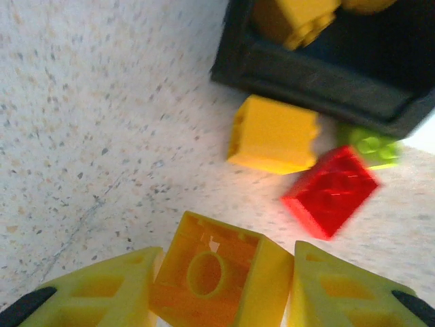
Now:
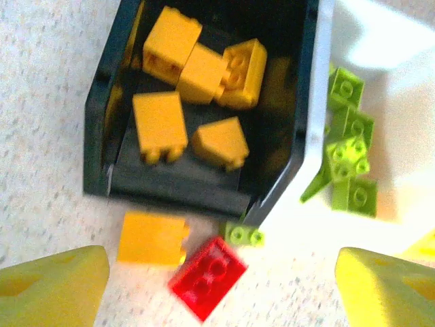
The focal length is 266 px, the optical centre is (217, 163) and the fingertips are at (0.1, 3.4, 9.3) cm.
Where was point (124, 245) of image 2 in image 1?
[247, 135]
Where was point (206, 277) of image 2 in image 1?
[334, 189]
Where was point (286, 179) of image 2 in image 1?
out of view
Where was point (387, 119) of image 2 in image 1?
out of view
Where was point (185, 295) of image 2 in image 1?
[310, 206]
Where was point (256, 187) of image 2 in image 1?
[411, 82]
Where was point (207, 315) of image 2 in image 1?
[335, 231]
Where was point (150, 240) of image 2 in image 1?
[276, 134]
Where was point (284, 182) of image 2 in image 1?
out of view
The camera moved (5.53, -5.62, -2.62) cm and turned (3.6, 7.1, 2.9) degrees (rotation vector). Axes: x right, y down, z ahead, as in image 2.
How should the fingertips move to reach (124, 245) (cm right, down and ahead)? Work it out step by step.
Match in image 1: (247, 135)
Lens distortion: small
Without the rotation = (247, 135) rotated by (-3.6, -7.1, -2.9) degrees = (213, 151)
Parallax in y = 151 - 245 = -94 px
Pixels from centre = 151 - 163 = -12 px
Depth = (focal length · move down - pixels from centre · move ahead) / parallax = (266 · (-5.62) - (-12) · (-2.62)) / (-94) = (-1494.92 - 31.44) / (-94) = -1526.36 / (-94) = 16.2 cm
Right of the camera = (x - centre x) · depth / focal length = (124 - 217) · 16.2 / 266 = -5.7 cm
Down from the camera = (y - centre y) · depth / focal length = (245 - 163) · 16.2 / 266 = 5.0 cm
From the fingertips = (right, down, depth) - fingertips = (-5.7, 5.0, 16.2) - (0.1, 3.4, 9.3) = (-5.8, 1.6, 6.9) cm
If I closed now, would that point be between the fingertips? no
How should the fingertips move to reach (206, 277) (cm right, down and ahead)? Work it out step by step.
Match in image 1: (334, 189)
Lens distortion: small
Without the rotation = (334, 189) rotated by (-3.6, -7.1, -2.9) degrees = (299, 200)
Parallax in x = 299 - 206 = 93 px
Pixels from centre = 299 - 217 = 82 px
Depth = (focal length · move right - pixels from centre · move ahead) / parallax = (266 · 5.53 - 82 · (-2.62)) / 93 = (1470.98 - (-214.84)) / 93 = 1685.82 / 93 = 18.1 cm
Right of the camera = (x - centre x) · depth / focal length = (206 - 217) · 18.1 / 266 = -0.7 cm
Down from the camera = (y - centre y) · depth / focal length = (277 - 163) · 18.1 / 266 = 7.8 cm
From the fingertips = (right, down, depth) - fingertips = (-0.7, 7.8, 18.1) - (0.1, 3.4, 9.3) = (-0.8, 4.4, 8.8) cm
If I closed now, would that point be between the fingertips? no
